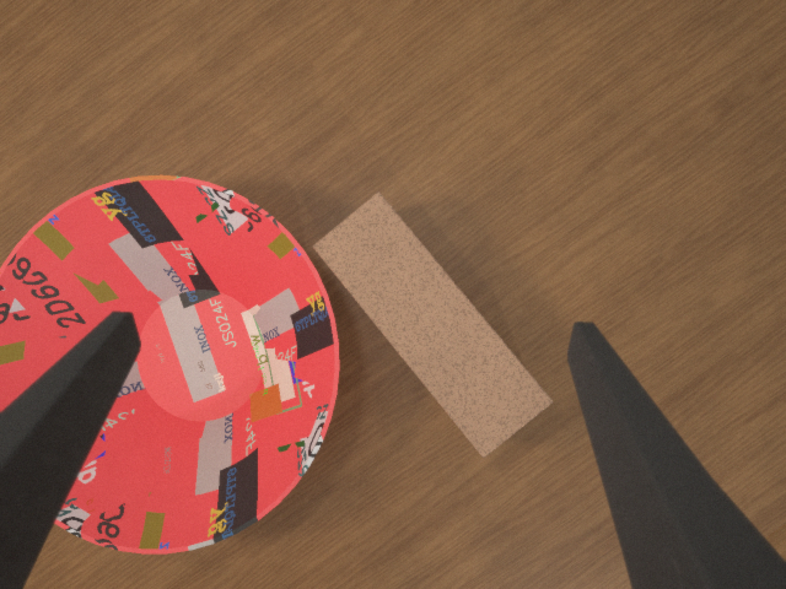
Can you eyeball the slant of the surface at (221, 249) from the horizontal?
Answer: 48 degrees.
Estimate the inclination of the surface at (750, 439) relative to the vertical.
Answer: 90 degrees.
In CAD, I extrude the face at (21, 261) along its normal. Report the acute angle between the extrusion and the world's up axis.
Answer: 57 degrees.
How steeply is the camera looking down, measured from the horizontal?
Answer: 85 degrees.
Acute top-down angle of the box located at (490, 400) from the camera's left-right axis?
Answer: 51 degrees.
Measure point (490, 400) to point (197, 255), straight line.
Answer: 22 cm.
